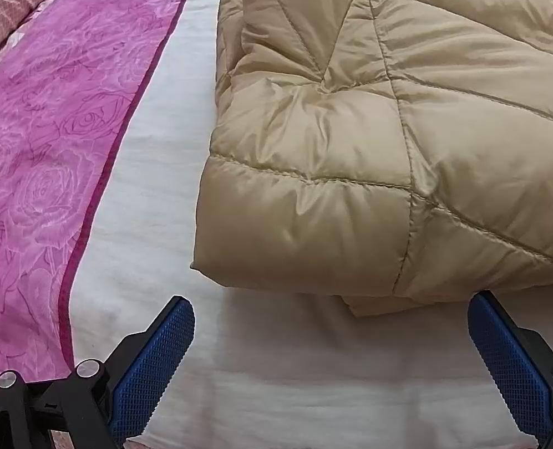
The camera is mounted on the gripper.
Judging by eye, point <459, 248> is 89 mm from the camera.
From the lens, the puffy tan quilted coat @ <424, 101> is about 98 mm away.
The distance of point <437, 56> from the puffy tan quilted coat @ <424, 101> is about 26 mm.
Measured in 3D, the distance from point <391, 418> to point <459, 248> is 101 mm.
Along the camera's viewing axis, point <203, 414> is 154 mm out.
